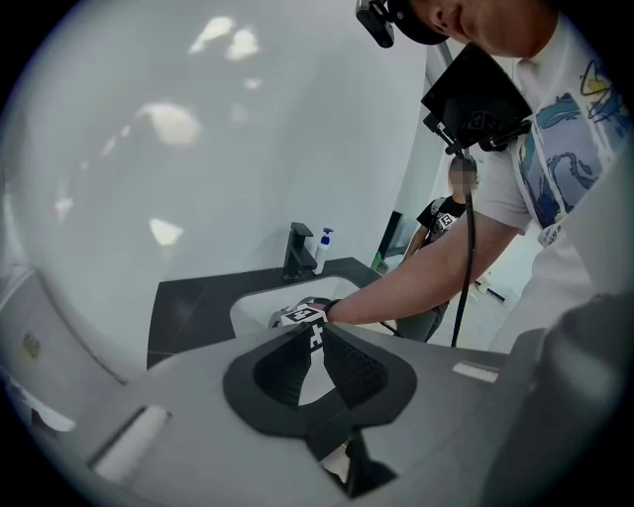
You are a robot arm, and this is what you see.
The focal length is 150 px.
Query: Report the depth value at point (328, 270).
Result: 59.2 cm
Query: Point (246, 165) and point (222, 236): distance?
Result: 19.7 cm
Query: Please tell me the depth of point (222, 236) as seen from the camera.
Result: 37.0 cm
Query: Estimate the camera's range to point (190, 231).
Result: 31.2 cm
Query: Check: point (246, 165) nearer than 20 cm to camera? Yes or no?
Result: no
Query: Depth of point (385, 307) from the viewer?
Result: 22.6 cm
